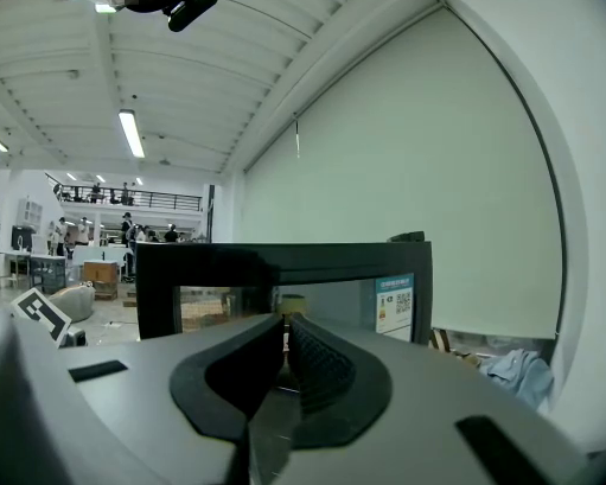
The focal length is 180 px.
Has the spot at column 364, row 138 got more than 100 inches of space between it and the camera? Reply YES or NO.
NO
what depth is the spot at column 193, row 112 at
(Unit: inches)
approximately 70.0 inches
For the spot at column 131, row 262 and the spot at column 361, row 87, which is farther from the camera?
the spot at column 131, row 262
Is the spot at column 365, row 69 in excess of 20 inches from the lens? Reply YES or NO.
YES
How long would a straight line from the spot at column 401, row 176 to the spot at column 361, row 87 be in inches?
approximately 32.8 inches
Camera-to-spot at column 401, row 176 range in inches?
approximately 37.1 inches
How far is the spot at column 193, row 155 from me, looking through this camera in inches?
approximately 108.0 inches
